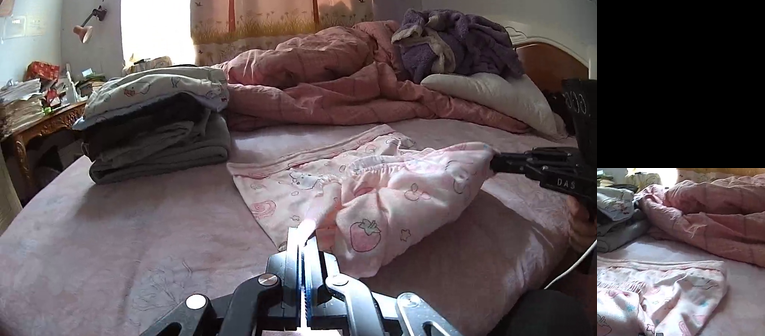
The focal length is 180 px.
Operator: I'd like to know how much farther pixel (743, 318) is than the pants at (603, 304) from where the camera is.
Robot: approximately 9.3 centimeters
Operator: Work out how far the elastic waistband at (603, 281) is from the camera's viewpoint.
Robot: approximately 26.2 centimeters
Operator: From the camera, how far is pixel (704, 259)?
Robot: approximately 43.5 centimeters
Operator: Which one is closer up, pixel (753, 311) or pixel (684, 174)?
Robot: pixel (753, 311)
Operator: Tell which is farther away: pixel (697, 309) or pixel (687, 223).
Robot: pixel (687, 223)
